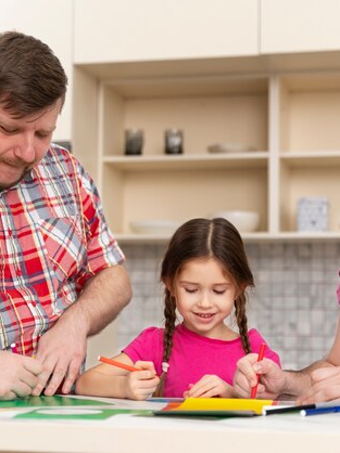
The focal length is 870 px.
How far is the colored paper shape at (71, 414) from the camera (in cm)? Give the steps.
Opposite edges: (15, 414), (142, 413)
Physical span ≈ 19.6 cm
Span in pixels = √((142 − 15)² + (414 − 413)²) = 127 px
Depth = focal length × physical span ÷ span in pixels = 870 × 19.6 ÷ 127 = 134.3 cm
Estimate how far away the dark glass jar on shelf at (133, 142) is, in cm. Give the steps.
Opposite edges: (133, 128), (133, 155)
Physical span ≈ 12.1 cm
Span in pixels = 155 − 128 = 27 px
Depth = focal length × physical span ÷ span in pixels = 870 × 12.1 ÷ 27 = 389.9 cm
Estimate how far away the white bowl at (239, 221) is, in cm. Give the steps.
Opposite edges: (213, 216), (259, 216)
Physical span ≈ 19.5 cm
Span in pixels = 259 − 213 = 46 px
Depth = focal length × physical span ÷ span in pixels = 870 × 19.5 ÷ 46 = 368.8 cm
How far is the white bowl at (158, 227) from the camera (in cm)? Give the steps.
Opposite edges: (129, 226), (178, 227)
Physical span ≈ 21.0 cm
Span in pixels = √((178 − 129)² + (227 − 226)²) = 49 px
Depth = focal length × physical span ÷ span in pixels = 870 × 21.0 ÷ 49 = 372.9 cm
